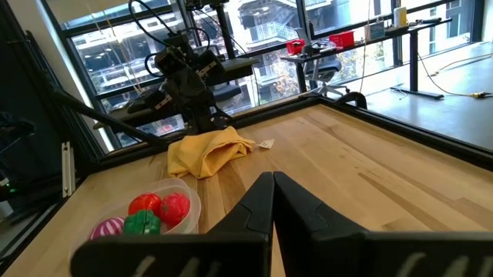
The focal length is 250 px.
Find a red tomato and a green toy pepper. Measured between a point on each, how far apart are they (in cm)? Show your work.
Red tomato: pixel (148, 201), depth ≈ 37.7 cm
Green toy pepper: pixel (142, 223), depth ≈ 32.2 cm
Gap across the image ≈ 2.2 cm
Depth gap = 37.7 − 32.2 = 5.5 cm
Straight-line distance = √(gap across the image² + depth gap²) = √(2.2² + 5.5²) = 5.9 cm
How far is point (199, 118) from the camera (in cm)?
71.4
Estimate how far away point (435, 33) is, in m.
3.78
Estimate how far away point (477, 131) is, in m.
2.01
